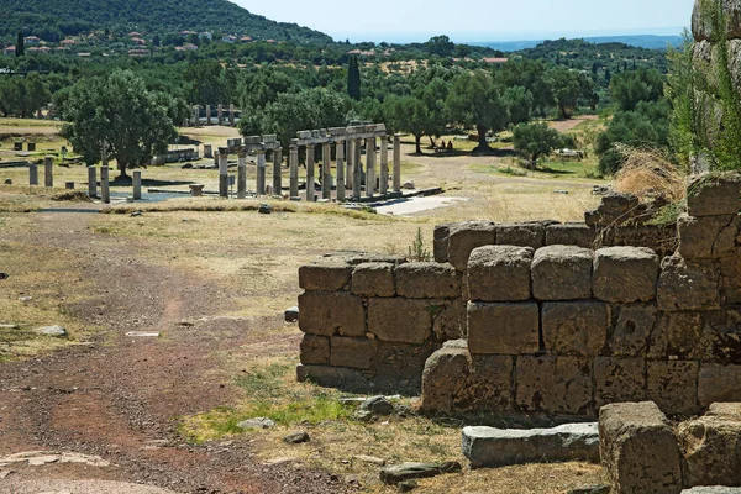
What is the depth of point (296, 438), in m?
13.125
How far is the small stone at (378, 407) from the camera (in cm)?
1421.1
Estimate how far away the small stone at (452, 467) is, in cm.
1188.3
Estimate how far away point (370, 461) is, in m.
12.398
